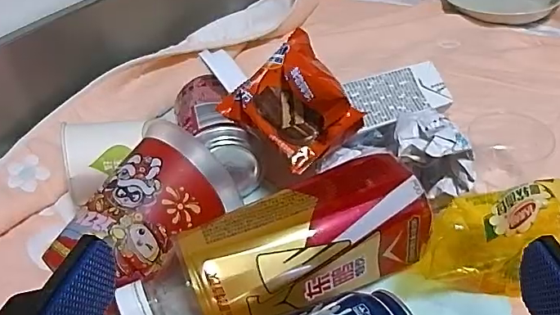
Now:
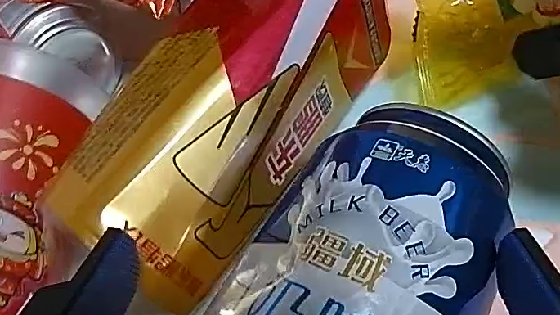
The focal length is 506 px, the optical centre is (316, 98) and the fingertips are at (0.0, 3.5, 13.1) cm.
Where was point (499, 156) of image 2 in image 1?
out of view
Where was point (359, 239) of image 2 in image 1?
out of view
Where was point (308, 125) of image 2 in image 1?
[342, 277]
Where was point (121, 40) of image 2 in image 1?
[267, 165]
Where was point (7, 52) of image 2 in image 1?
[191, 143]
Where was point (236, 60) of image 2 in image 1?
[318, 222]
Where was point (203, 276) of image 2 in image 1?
out of view
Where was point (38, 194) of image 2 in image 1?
[173, 233]
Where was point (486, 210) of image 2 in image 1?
out of view
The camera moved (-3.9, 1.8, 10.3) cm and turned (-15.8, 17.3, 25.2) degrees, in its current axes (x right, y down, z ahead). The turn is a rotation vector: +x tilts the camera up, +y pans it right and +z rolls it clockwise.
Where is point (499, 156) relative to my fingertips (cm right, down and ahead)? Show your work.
Same point in image 1: out of view, so can't triangulate
Depth by eye: about 12.9 cm
Right of the camera: about 4.9 cm
Down from the camera: about 1.6 cm
Offset = (right, down, depth) - fingertips = (4.9, 1.6, 12.9) - (0.0, 3.5, 13.1) = (4.9, -1.9, -0.2) cm
Between the fingers? no
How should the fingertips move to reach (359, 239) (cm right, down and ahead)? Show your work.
Same point in image 1: out of view, so can't triangulate
Depth by eye: about 10.6 cm
Right of the camera = (x - centre x) * depth / focal length = (359 - 316) * 10.6 / 506 = 0.9 cm
Down from the camera = (y - centre y) * depth / focal length = (239 - 98) * 10.6 / 506 = 3.0 cm
Offset = (right, down, depth) - fingertips = (0.9, 3.0, 10.6) - (0.0, 3.5, 13.1) = (0.9, -0.5, -2.5) cm
Between the fingers? maybe
